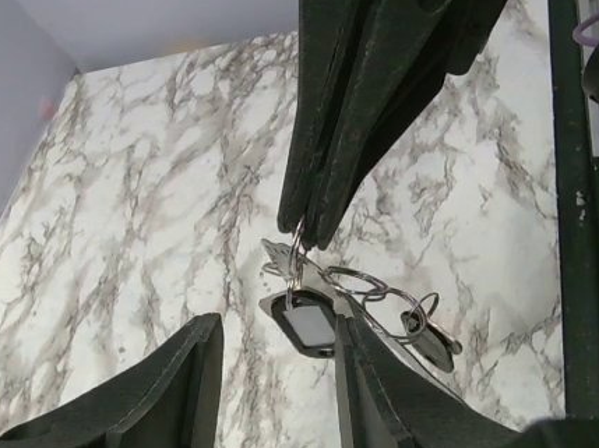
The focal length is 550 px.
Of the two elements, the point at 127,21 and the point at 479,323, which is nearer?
the point at 479,323

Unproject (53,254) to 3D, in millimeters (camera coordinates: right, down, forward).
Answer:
(-307, 39, 681)

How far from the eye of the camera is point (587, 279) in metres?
0.434

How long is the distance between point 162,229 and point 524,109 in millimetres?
407

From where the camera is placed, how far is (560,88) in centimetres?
54.3

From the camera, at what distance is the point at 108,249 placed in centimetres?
65.0

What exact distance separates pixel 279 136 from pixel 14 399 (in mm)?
413

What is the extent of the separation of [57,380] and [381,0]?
55.6cm

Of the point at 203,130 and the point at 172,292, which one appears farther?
the point at 203,130

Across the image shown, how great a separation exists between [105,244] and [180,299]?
0.149 m

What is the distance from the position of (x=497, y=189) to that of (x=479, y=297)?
11.1 centimetres

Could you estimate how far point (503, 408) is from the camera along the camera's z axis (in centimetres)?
39.8

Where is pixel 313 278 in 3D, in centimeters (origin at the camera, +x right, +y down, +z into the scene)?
(0.5, 1.9, 18.8)

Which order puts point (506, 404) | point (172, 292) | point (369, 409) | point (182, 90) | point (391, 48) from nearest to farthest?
point (369, 409) < point (391, 48) < point (506, 404) < point (172, 292) < point (182, 90)

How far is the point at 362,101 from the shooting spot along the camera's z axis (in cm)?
15.2

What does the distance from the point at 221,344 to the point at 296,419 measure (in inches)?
13.20

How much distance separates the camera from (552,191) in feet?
1.581

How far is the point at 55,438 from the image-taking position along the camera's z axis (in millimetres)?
65

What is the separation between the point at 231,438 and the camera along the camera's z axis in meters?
0.462

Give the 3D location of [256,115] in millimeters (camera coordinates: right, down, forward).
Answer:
(-53, -132, 682)

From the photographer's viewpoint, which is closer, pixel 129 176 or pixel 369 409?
pixel 369 409

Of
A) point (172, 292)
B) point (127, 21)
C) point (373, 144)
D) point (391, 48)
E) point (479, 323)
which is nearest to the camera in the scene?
point (391, 48)

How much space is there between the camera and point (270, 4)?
76.7 centimetres
